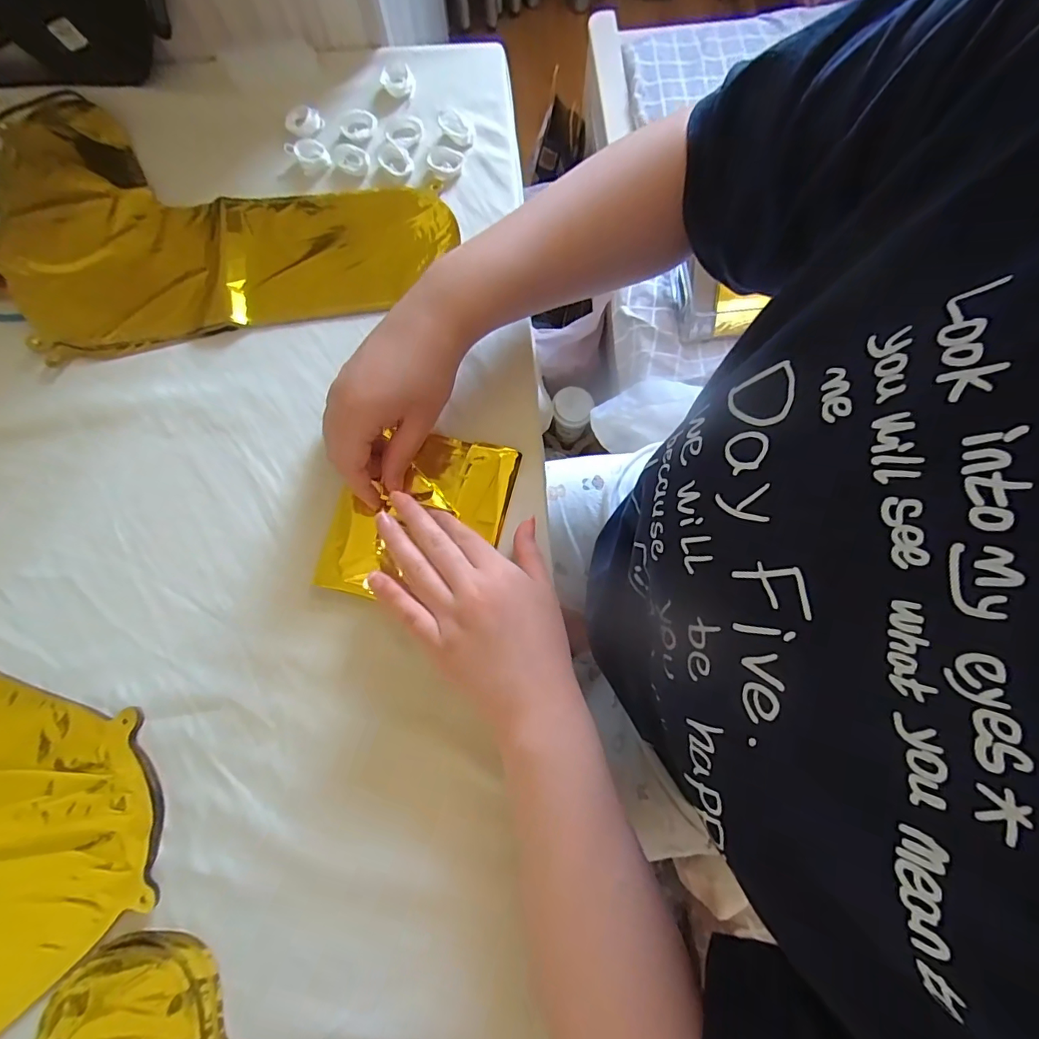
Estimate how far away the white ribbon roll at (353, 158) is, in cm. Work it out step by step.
Opposite edges: (332, 160), (370, 160)
Real span ≈ 3.3 cm
Apparent span = 370 − 332 = 38 px
Focal length ≈ 490 px
Depth = focal length × real span / apparent span = 490 × 3.3 / 38 = 42.6 cm
